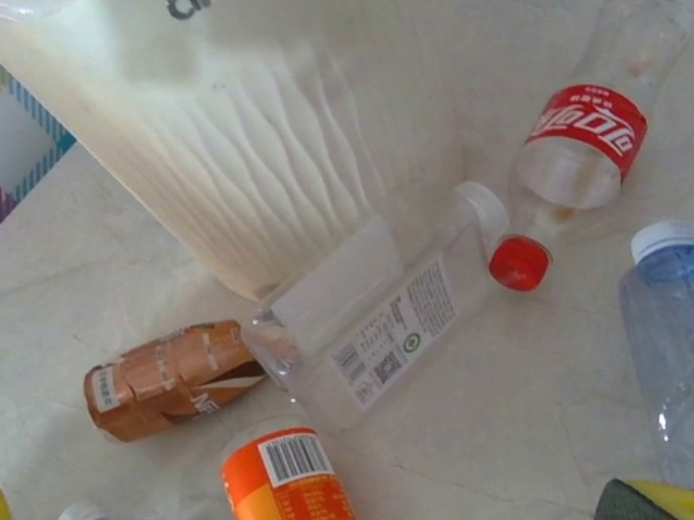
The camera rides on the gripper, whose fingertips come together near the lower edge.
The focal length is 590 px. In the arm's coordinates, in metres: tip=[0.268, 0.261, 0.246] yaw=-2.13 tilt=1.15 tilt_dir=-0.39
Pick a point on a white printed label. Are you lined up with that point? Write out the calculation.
White printed label: at (383, 329)
Spot straight below the gripper: below the picture
Offset right in the picture ≈ -0.018 m
Offset up in the picture ≈ 0.151 m
Picture right, in the arm's axes = (cos(yaw), sin(yaw)) = (cos(-2.13), sin(-2.13)) = (-0.531, -0.848)
Picture up, in the arm's axes = (-sin(yaw), cos(yaw)) = (0.848, -0.531)
Move = offset right · picture right + offset up · picture up = -0.018 · (-0.531, -0.848) + 0.151 · (0.848, -0.531) = (0.138, -0.065) m
New position = tip + move = (0.268, 0.261) + (0.138, -0.065) = (0.406, 0.196) m
Distance to move = √(0.138² + (-0.065)²) = 0.153 m
Lined up (within 0.02 m)? 0.153 ≥ 0.02, so no
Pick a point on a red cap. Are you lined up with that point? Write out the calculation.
Red cap: at (521, 265)
Spot straight below the gripper: below the picture
Offset right in the picture ≈ 0.061 m
Offset up in the picture ≈ 0.182 m
Picture right, in the arm's axes = (cos(yaw), sin(yaw)) = (cos(-2.13), sin(-2.13)) = (-0.531, -0.848)
Picture up, in the arm's axes = (-sin(yaw), cos(yaw)) = (0.848, -0.531)
Move = offset right · picture right + offset up · picture up = 0.061 · (-0.531, -0.848) + 0.182 · (0.848, -0.531) = (0.122, -0.148) m
New position = tip + move = (0.268, 0.261) + (0.122, -0.148) = (0.390, 0.113) m
Distance to move = √(0.122² + (-0.148)²) = 0.192 m
Lined up (within 0.02 m)? 0.192 ≥ 0.02, so no
